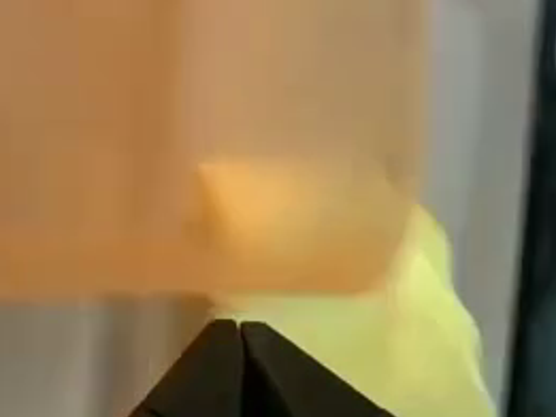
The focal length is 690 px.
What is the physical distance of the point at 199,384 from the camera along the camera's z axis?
78 mm

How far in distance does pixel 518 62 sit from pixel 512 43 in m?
0.011

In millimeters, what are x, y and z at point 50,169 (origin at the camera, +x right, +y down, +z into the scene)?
(-54, -9, 159)

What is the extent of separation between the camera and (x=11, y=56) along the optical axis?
0.152 meters

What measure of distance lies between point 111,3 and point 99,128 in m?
0.032

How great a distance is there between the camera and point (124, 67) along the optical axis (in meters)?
0.176

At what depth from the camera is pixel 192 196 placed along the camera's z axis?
0.632 ft

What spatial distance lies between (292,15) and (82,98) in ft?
0.271

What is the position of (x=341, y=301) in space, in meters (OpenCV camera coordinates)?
(0.021, 0.031, 0.236)

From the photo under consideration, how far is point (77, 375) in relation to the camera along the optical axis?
167mm

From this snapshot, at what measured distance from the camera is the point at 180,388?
0.253 ft

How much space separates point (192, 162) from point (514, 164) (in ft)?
0.647

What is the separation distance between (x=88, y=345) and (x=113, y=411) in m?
0.020

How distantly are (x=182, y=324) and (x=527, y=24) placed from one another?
0.778 ft

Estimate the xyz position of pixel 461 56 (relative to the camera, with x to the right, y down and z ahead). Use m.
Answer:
(0.074, -0.063, 0.300)

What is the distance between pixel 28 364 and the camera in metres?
0.157

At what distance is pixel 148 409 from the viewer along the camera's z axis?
2.80 inches

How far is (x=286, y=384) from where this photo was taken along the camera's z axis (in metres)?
0.080
